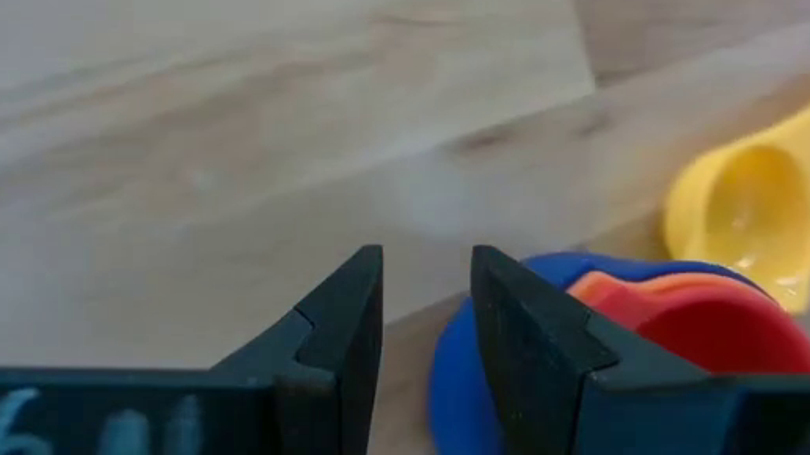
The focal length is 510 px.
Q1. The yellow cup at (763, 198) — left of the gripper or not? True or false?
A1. False.

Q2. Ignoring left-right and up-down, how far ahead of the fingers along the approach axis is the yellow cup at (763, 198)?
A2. That'd be 0.057m.

